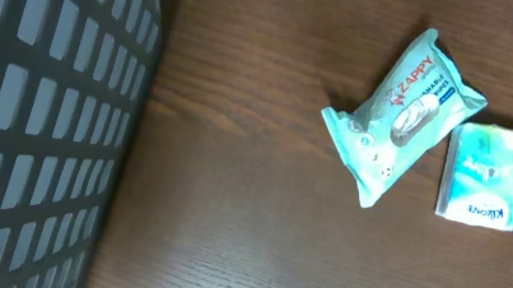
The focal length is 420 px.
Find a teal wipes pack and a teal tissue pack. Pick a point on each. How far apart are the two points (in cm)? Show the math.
Teal wipes pack: at (420, 103), depth ≈ 29.6 cm
Teal tissue pack: at (488, 149), depth ≈ 30.3 cm
Gap across the image ≈ 6.1 cm
Depth gap = 30.3 - 29.6 = 0.7 cm
Straight-line distance = √(gap across the image² + depth gap²) = √(6.1² + 0.7²) = 6.1 cm
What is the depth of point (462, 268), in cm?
33.5
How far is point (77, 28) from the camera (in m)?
0.194
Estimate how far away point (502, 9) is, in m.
0.327
